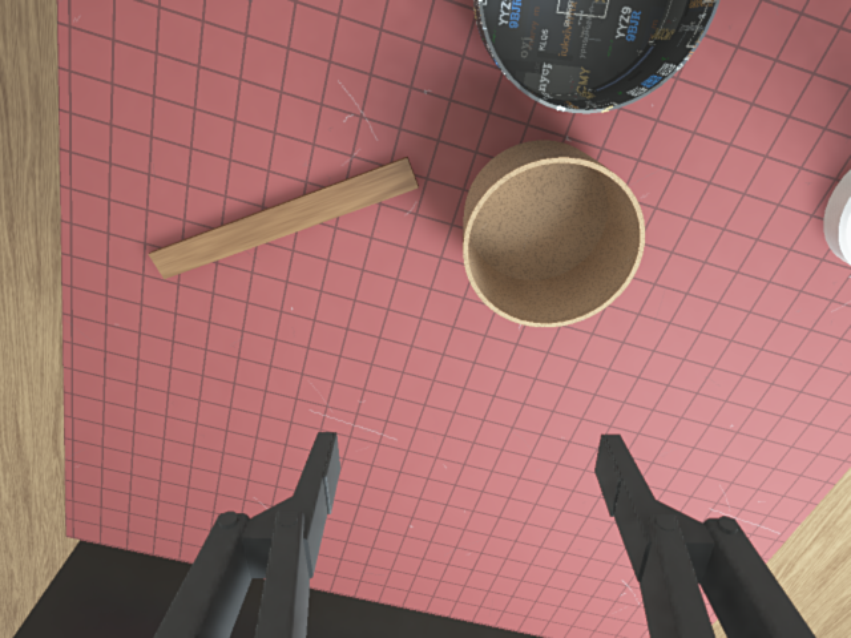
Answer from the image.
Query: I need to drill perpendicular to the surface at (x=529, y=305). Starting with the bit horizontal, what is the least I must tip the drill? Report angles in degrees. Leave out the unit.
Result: 2
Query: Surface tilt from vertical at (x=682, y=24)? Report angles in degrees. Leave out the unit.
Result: 1
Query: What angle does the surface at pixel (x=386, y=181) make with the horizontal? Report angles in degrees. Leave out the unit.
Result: 0
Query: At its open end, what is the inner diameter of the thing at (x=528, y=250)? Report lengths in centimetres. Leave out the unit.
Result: 10.2
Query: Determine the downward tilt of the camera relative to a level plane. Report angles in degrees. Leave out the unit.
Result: 62
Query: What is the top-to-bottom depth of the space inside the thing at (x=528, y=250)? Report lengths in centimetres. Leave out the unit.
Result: 6.2
